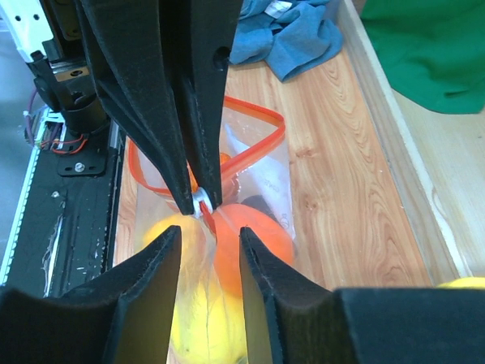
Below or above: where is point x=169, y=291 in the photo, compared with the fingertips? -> below
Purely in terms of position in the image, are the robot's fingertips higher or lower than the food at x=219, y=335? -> higher
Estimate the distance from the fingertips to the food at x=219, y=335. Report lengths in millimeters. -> 123
